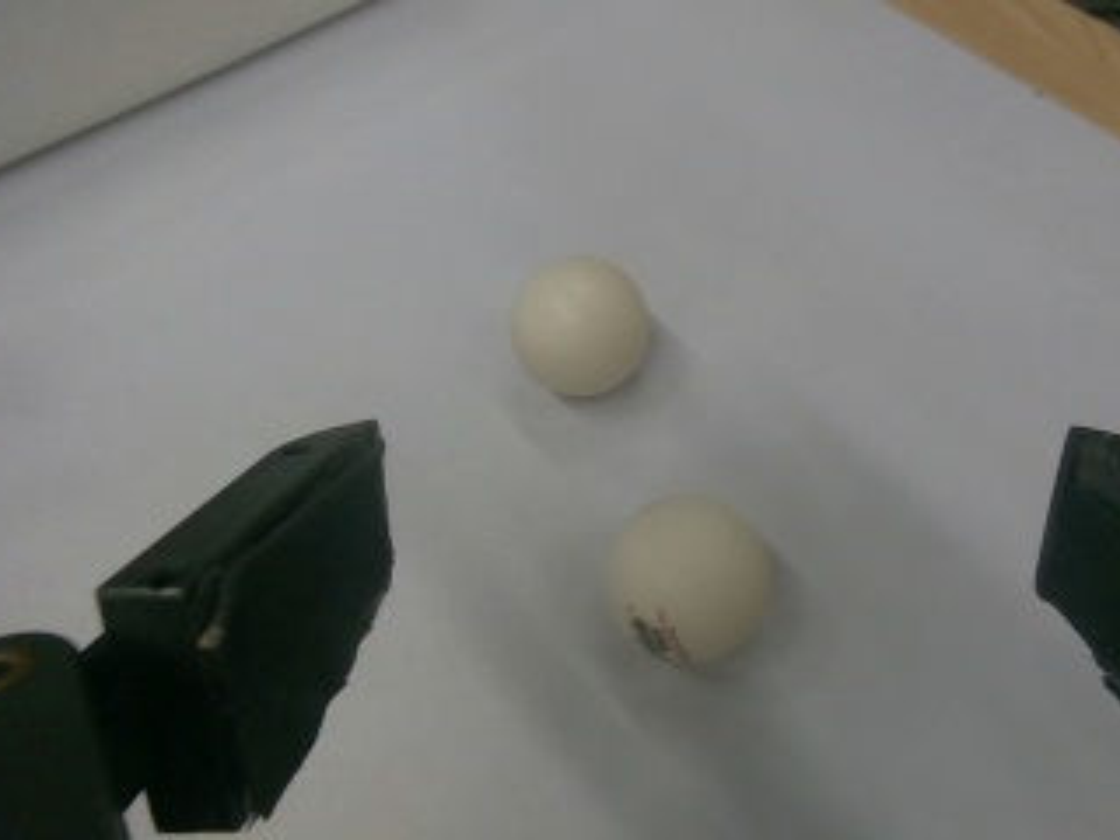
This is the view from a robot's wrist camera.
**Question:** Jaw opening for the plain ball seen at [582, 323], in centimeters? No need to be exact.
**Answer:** About 4 cm.

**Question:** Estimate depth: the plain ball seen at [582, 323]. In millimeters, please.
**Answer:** About 202 mm.

